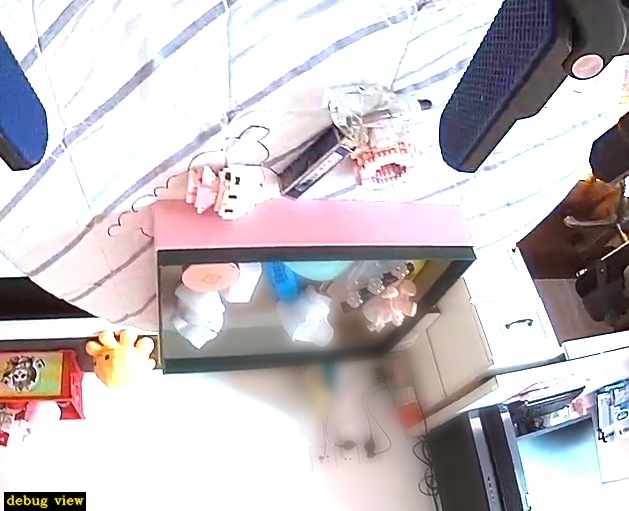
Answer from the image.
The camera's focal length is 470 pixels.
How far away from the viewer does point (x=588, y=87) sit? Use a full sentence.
From the lens, point (x=588, y=87) is about 0.32m away.
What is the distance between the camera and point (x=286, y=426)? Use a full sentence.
Looking through the camera, point (x=286, y=426) is about 1.46m away.
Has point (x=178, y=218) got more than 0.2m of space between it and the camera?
yes
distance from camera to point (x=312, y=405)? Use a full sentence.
Point (x=312, y=405) has a depth from the camera of 1.50m.
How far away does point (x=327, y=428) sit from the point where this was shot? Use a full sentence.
Point (x=327, y=428) appears at a camera distance of 1.48m.
